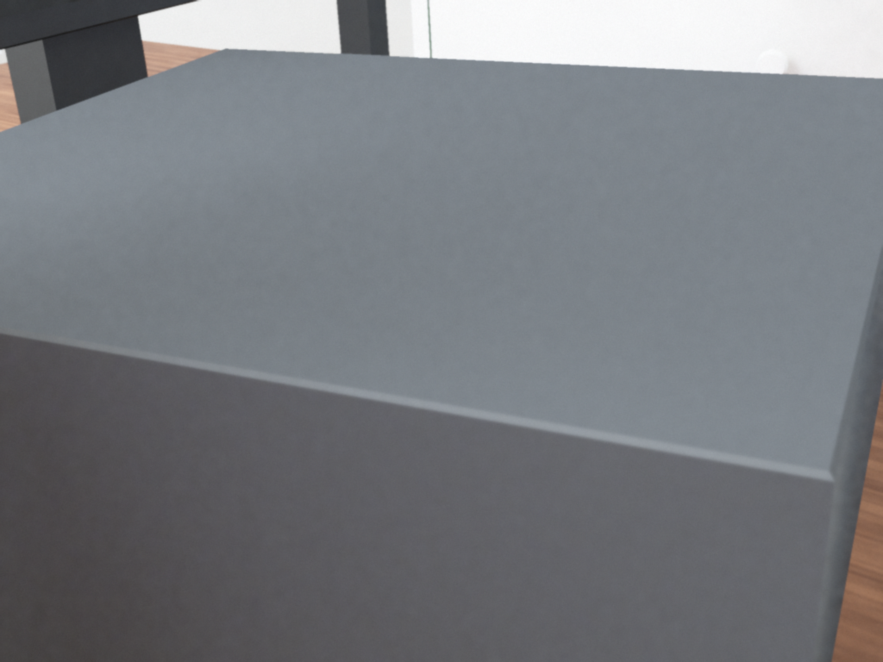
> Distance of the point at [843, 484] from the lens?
Depth: 15.9 centimetres.
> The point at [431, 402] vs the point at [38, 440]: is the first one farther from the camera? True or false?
False.
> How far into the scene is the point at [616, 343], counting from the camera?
Estimated at 16.5 centimetres.
